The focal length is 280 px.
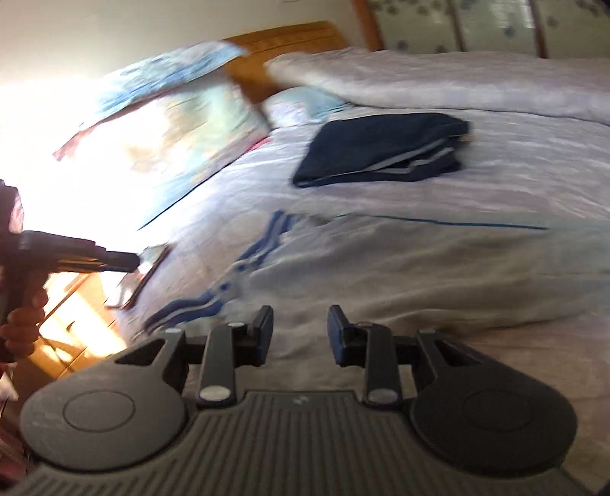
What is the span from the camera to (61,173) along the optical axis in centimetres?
55.3

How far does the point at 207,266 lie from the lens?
432 millimetres

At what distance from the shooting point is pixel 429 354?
7.2 cm

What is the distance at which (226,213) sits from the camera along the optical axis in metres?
0.571

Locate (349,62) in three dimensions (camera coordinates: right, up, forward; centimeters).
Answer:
(24.6, 86.7, 113.9)

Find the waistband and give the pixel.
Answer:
(244, 263)

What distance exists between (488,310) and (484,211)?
0.175 metres

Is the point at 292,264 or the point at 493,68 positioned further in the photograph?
the point at 493,68

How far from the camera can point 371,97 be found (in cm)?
86.8

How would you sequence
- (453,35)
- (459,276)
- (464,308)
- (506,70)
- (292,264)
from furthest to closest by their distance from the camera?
1. (453,35)
2. (506,70)
3. (292,264)
4. (459,276)
5. (464,308)

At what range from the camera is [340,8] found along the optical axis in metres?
1.576

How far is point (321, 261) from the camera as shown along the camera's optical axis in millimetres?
307

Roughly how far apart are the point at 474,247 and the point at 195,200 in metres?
0.656

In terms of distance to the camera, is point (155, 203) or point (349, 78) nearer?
point (155, 203)

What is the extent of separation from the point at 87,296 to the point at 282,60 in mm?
1277

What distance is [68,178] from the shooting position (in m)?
0.569

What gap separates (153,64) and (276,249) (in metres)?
0.741

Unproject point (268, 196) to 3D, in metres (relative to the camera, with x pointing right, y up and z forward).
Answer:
(-0.059, 0.099, 0.568)

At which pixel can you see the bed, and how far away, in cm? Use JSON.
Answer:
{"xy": [521, 171], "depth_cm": 35.7}
